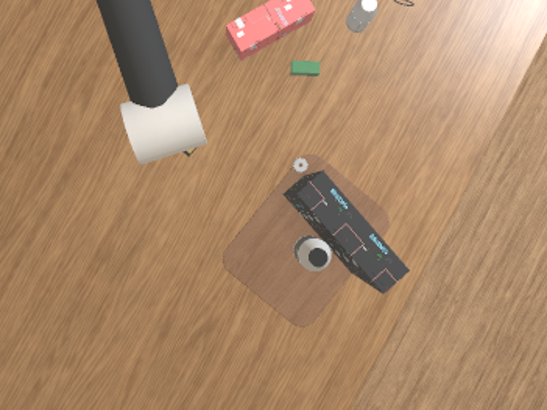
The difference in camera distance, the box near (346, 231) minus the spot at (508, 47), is -0.5 meters.
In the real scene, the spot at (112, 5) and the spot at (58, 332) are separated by 0.7 meters, point to point.
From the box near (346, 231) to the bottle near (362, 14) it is 0.6 meters.
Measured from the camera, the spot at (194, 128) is 1.1 meters away.
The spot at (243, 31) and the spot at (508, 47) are 0.6 meters apart.
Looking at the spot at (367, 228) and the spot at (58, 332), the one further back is the spot at (58, 332).
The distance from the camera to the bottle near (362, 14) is 1.4 meters.
